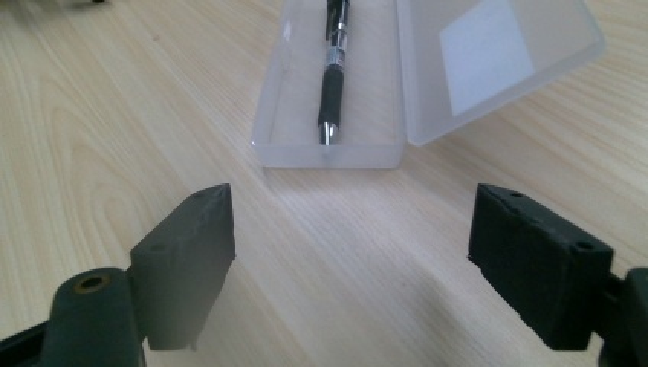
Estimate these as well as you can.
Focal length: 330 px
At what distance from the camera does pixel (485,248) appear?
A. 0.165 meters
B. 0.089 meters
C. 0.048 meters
B.
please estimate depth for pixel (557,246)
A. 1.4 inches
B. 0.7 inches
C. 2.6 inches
C.
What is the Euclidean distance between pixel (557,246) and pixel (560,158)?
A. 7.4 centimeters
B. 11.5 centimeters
B.
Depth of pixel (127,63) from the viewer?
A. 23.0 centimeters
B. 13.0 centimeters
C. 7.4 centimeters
A.
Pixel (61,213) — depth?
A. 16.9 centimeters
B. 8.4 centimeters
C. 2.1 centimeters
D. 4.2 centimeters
A.
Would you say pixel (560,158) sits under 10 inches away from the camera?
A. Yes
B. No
A.
